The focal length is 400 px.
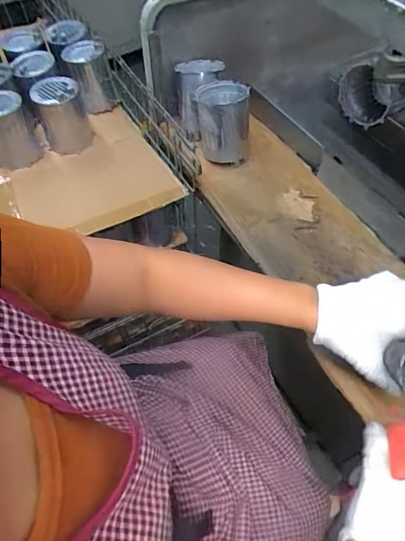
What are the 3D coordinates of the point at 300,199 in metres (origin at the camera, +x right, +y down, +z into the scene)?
(0.174, -0.126, 0.711)

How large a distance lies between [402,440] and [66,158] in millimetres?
736

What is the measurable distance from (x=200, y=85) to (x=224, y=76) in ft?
0.182

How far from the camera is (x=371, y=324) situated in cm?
43.8

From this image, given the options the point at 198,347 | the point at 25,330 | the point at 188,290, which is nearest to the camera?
the point at 25,330

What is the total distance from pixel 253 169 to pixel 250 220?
0.132 meters

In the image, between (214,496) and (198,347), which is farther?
(198,347)

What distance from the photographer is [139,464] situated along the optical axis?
28.3 centimetres

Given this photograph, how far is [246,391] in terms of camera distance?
68.6cm

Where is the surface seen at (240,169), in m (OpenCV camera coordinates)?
(0.071, -0.191, 0.754)

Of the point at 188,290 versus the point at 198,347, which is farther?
the point at 198,347

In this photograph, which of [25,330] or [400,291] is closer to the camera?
[25,330]

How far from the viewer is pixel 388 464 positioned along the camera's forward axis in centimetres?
40.0

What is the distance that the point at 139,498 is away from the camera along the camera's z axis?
302 millimetres

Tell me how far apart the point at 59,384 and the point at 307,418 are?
38.08 inches

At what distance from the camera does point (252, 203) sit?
0.698 meters

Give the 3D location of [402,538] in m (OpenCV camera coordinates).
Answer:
(0.189, 0.253, 0.377)

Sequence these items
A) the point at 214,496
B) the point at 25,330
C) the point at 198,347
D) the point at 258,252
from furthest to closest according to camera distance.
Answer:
the point at 198,347 → the point at 258,252 → the point at 214,496 → the point at 25,330

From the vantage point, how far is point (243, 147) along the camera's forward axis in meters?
0.759

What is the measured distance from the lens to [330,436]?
1.092 meters

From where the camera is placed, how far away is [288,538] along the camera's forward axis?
546 millimetres

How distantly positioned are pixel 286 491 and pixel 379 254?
0.387m

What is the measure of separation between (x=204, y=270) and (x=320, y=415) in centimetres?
82.6
